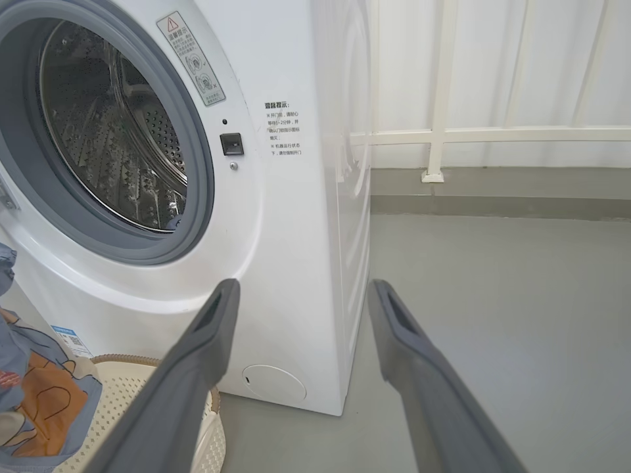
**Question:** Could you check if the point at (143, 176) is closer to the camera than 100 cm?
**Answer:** Yes

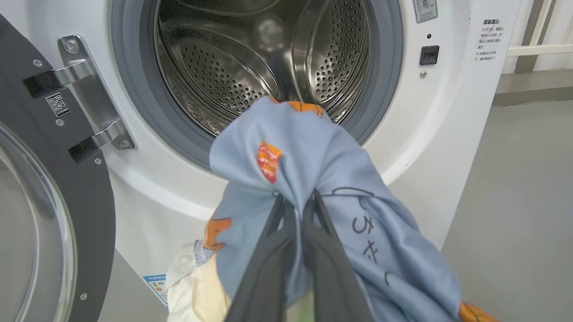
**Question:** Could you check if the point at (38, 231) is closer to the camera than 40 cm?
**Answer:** Yes

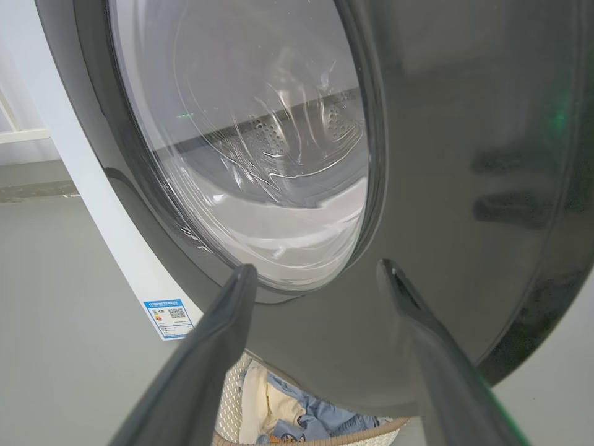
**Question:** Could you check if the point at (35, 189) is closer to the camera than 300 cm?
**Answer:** Yes

